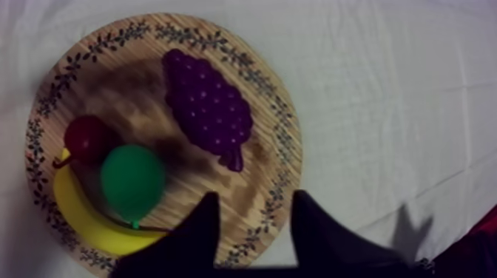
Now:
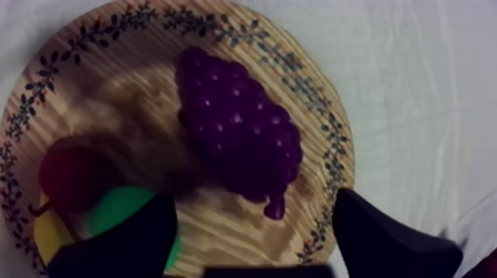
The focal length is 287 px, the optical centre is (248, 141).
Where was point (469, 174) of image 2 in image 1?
[422, 154]
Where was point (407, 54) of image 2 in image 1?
[345, 51]
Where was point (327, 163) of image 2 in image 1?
[277, 135]
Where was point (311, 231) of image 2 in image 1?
[270, 191]
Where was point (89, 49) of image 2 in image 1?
[103, 52]
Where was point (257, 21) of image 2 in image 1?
[219, 32]
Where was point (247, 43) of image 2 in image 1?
[212, 47]
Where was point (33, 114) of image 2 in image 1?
[59, 98]
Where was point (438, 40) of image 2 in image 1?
[375, 39]
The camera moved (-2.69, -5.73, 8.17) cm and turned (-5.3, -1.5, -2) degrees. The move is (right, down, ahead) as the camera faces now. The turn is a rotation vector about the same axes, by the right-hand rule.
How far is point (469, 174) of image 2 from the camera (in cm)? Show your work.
Same point in image 1: (422, 154)
Lens distortion: too large to triangulate
Depth ≈ 33.7 cm
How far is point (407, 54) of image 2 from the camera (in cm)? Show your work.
Same point in image 1: (345, 51)
Lens distortion: too large to triangulate
Depth ≈ 26.8 cm
